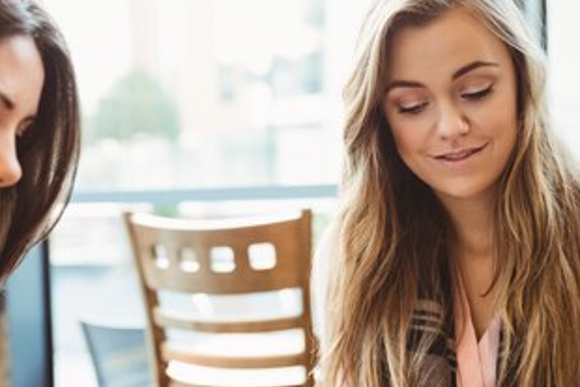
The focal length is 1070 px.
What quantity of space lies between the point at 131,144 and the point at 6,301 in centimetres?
120

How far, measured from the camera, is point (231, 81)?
419 cm

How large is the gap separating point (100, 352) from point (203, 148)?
1230 mm

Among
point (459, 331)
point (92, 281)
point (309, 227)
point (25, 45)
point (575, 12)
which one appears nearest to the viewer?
point (25, 45)

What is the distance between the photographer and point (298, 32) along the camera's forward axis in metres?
4.09

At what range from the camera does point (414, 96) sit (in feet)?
5.38

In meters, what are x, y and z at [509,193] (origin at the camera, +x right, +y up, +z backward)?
(0.32, 0.00, -1.62)

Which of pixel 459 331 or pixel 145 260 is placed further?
pixel 145 260

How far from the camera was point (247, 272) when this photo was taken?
265cm

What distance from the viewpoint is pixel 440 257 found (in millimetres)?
1708

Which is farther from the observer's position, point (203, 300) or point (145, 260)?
point (203, 300)

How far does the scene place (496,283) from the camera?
1621 mm

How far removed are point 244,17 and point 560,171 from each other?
263 centimetres

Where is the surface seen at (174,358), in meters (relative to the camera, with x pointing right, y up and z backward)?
(-0.31, -0.45, -2.87)

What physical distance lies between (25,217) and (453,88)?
67 centimetres

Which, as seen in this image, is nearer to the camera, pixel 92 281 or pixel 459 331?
pixel 459 331

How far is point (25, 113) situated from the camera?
1.10 metres

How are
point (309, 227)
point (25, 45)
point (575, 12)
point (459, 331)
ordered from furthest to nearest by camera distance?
point (575, 12)
point (309, 227)
point (459, 331)
point (25, 45)

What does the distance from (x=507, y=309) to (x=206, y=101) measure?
9.18 ft

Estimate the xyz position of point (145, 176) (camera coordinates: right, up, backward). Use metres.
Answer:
(-0.56, 0.07, -4.15)

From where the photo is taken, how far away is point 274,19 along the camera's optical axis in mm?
4118

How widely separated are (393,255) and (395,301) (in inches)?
3.0

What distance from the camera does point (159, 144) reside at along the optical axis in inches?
166
